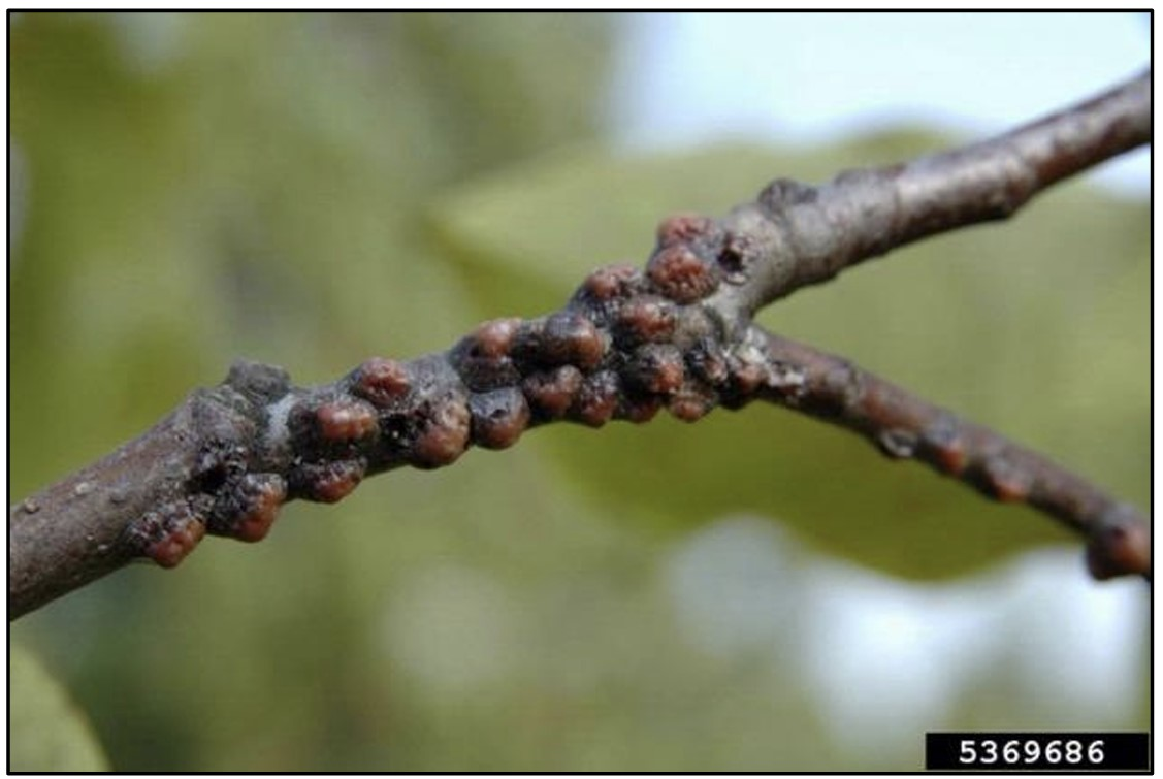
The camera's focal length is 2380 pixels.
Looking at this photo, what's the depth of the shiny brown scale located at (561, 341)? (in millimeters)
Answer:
115 millimetres.
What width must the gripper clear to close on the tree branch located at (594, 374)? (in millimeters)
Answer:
7 millimetres.
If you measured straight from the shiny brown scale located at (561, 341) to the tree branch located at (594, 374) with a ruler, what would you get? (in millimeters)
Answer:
3 millimetres.
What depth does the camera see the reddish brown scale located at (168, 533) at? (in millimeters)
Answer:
110 millimetres.
